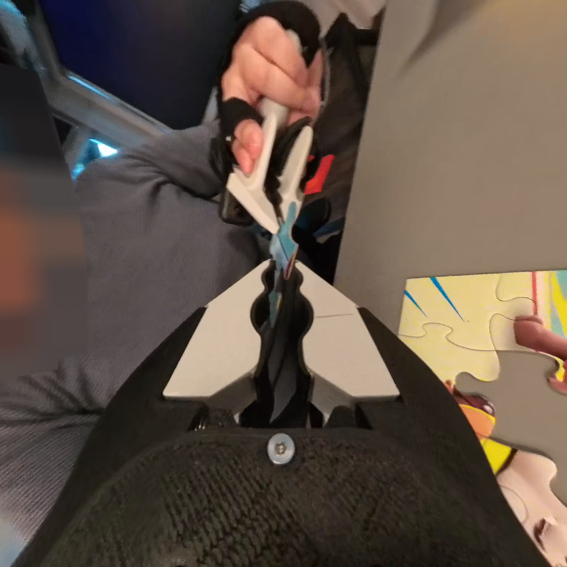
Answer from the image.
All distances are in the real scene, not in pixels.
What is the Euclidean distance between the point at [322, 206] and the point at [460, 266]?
Taking depth into account, the point at [322, 206] and the point at [460, 266] are 387 millimeters apart.
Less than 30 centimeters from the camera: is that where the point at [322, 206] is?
Nope.
